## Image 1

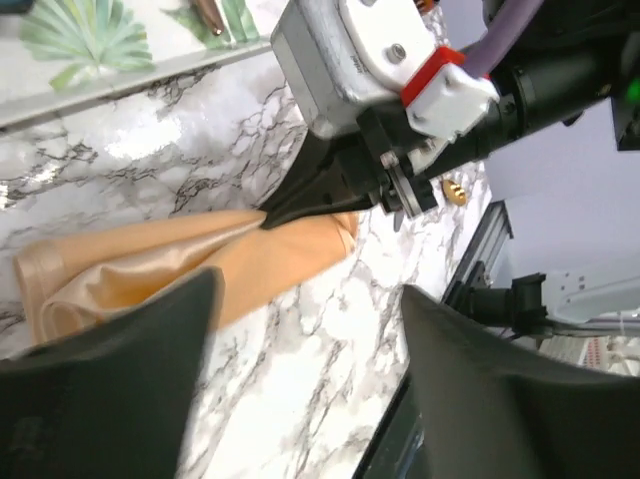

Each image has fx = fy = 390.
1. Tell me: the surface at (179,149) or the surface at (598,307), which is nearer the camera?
The surface at (179,149).
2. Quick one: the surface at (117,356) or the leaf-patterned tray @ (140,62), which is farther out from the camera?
The leaf-patterned tray @ (140,62).
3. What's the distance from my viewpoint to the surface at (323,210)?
Around 246 mm.
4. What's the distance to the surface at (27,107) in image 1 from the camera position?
Around 193 mm.
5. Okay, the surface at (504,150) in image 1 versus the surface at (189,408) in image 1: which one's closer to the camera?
The surface at (189,408) in image 1.
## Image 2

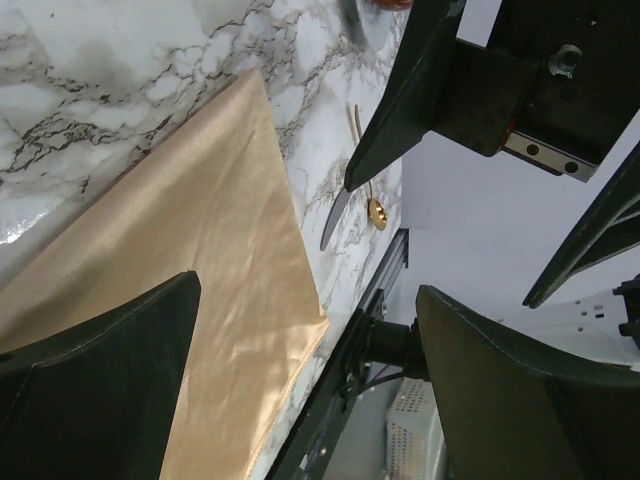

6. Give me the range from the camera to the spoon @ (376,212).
Around 556 mm.
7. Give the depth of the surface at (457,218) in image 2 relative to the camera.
Around 770 mm.
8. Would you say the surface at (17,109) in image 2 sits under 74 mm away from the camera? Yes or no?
No.
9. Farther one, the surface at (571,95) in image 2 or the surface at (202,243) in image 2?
The surface at (202,243) in image 2.
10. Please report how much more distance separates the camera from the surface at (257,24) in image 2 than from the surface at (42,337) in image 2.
Around 108 mm.
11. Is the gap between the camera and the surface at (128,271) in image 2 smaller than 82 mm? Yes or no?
No.
